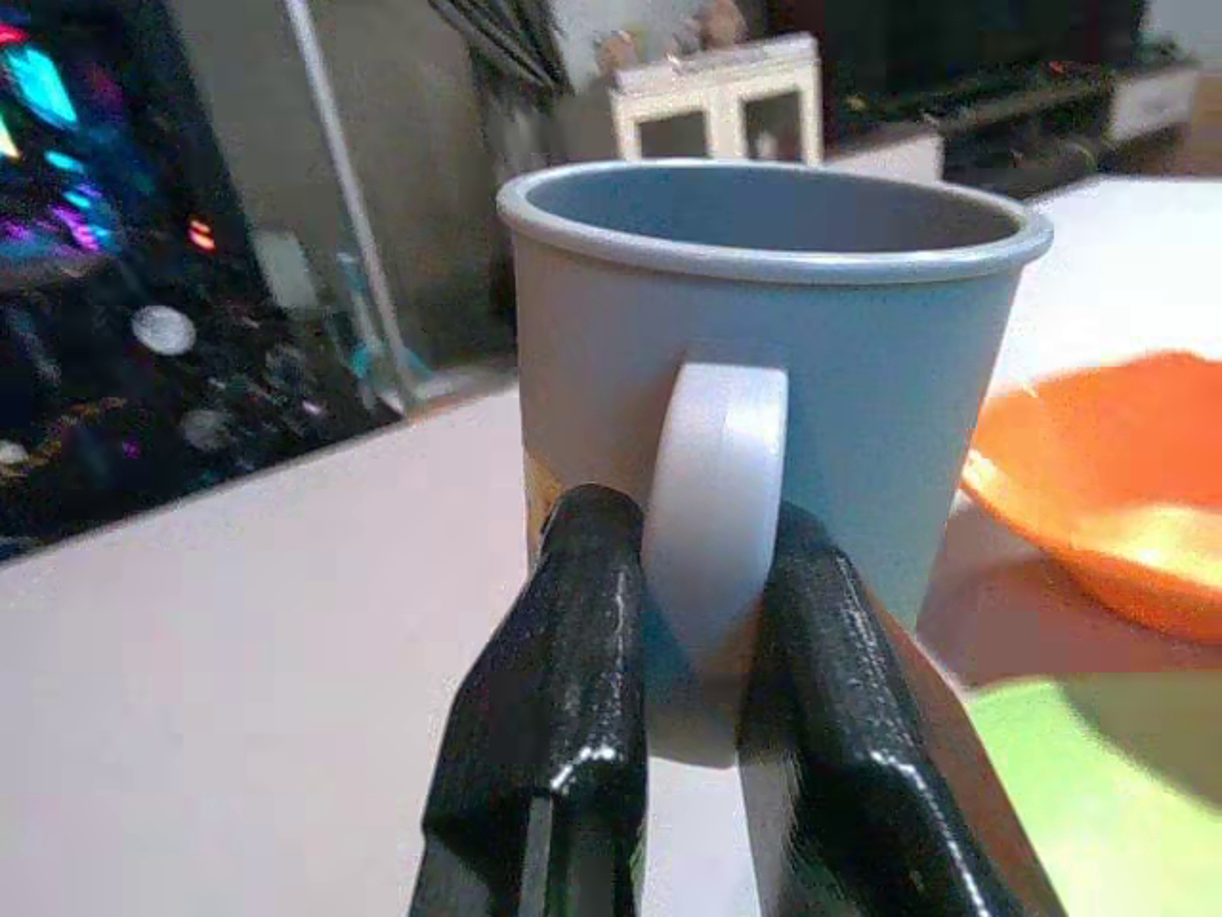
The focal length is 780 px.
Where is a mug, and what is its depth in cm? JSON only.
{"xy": [753, 335], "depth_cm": 9.0}
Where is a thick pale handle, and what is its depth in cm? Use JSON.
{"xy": [715, 497], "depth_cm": 7.4}
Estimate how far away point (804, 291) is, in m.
0.088
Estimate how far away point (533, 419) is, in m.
0.123
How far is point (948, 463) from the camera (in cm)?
11.4
